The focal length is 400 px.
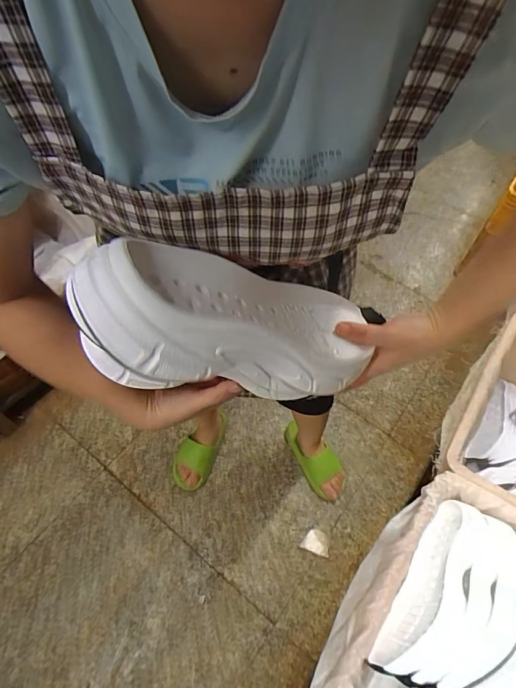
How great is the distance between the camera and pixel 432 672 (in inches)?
20.18

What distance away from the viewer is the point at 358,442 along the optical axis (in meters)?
1.226

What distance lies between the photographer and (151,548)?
1.043m

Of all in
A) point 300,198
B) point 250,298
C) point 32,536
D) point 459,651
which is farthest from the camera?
point 32,536

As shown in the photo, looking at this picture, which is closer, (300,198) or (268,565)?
(300,198)

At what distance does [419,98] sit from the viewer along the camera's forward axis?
0.696 ft

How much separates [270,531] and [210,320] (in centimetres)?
97.7

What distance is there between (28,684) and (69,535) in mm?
299

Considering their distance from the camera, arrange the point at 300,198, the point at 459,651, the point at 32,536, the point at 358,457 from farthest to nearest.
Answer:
1. the point at 358,457
2. the point at 32,536
3. the point at 459,651
4. the point at 300,198

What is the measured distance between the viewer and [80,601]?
3.166 ft

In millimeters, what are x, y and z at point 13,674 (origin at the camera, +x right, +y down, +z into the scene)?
(-544, 736, 888)

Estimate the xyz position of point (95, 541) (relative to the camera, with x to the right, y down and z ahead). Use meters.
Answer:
(-0.428, 0.518, 1.047)

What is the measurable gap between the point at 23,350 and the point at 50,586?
90.1 cm

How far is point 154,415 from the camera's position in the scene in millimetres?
449

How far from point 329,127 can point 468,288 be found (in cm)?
24.2

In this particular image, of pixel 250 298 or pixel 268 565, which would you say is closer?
pixel 250 298

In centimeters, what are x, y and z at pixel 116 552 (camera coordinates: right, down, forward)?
(-36.6, 54.0, 103.4)

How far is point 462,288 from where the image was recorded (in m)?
0.396

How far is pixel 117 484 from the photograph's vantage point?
1.124m

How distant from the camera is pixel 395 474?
118.7 centimetres

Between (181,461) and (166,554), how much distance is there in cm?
23.4

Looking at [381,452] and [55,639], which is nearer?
[55,639]

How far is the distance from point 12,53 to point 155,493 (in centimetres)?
109.5
